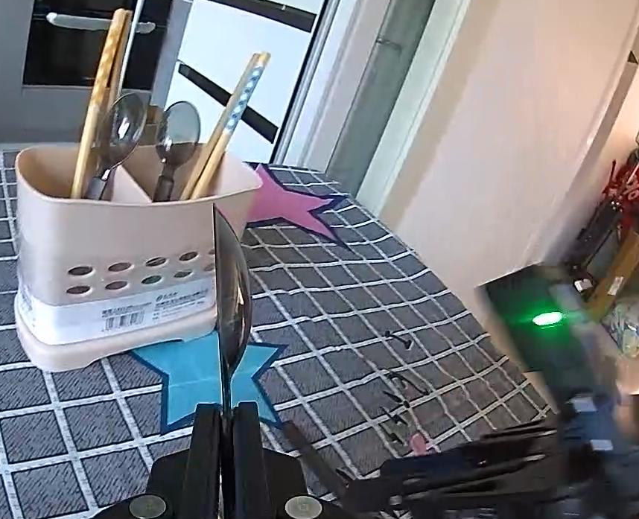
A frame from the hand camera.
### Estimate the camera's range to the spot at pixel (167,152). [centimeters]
31.3 cm

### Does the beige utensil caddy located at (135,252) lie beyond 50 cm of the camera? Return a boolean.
False

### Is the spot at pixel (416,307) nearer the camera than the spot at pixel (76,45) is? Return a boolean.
True

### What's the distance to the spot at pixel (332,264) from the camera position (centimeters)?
52.8 cm

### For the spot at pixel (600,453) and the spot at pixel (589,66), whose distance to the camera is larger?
The spot at pixel (589,66)

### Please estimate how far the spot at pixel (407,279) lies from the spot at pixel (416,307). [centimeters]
5.6 cm

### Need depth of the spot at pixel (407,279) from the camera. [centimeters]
56.9 cm

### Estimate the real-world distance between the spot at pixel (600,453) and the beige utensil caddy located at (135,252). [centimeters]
25.7 cm

